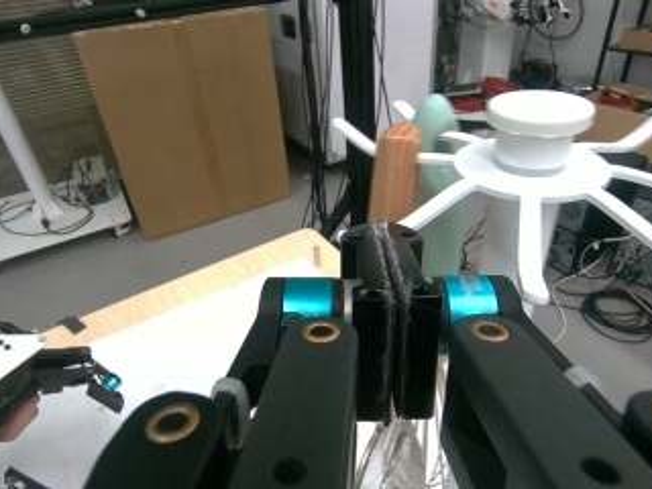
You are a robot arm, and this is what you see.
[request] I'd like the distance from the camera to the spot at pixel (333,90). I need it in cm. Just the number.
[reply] 190.0
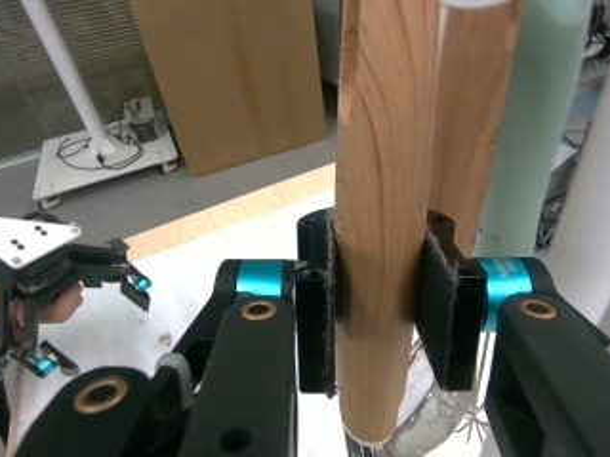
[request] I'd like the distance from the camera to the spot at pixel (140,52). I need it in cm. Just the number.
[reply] 232.8
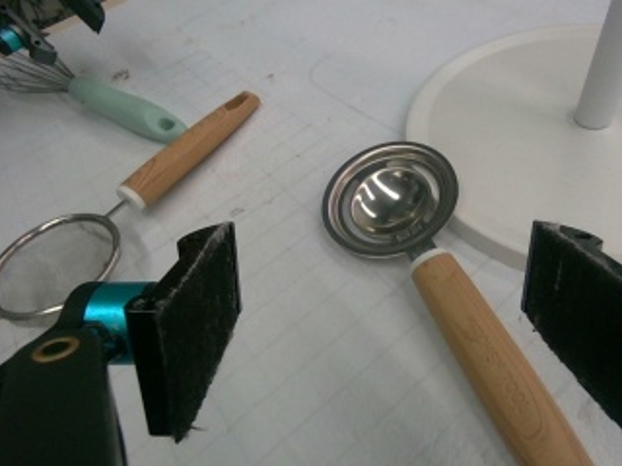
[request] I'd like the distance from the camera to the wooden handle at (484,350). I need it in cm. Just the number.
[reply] 15.7
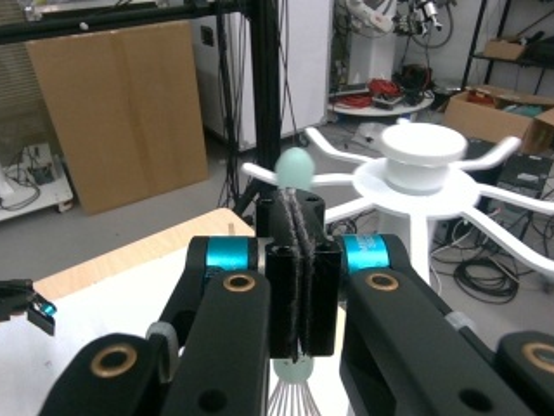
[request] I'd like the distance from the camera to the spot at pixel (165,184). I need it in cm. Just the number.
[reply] 213.2
